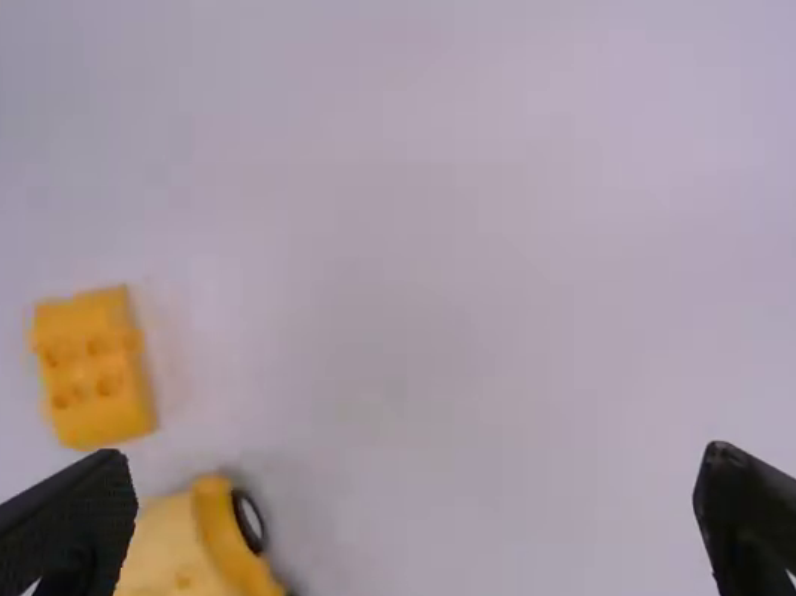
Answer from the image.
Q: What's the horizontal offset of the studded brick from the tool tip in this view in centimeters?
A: Looks like 11.9 cm to the left.
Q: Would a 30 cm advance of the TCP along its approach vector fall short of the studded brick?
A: no
